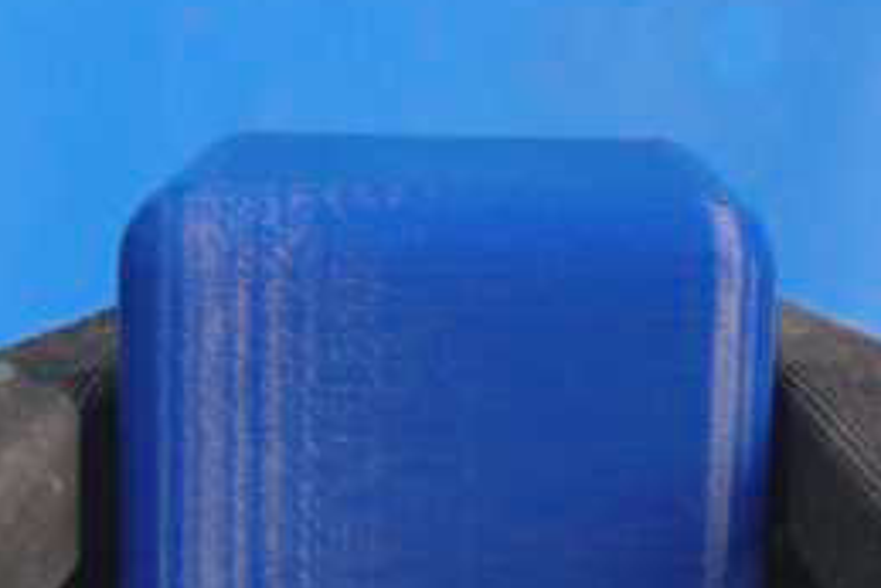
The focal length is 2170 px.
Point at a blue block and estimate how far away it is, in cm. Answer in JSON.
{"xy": [447, 494], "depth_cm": 12.7}
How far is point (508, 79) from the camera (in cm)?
35.7
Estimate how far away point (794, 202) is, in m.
0.361
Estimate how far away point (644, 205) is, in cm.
12.6
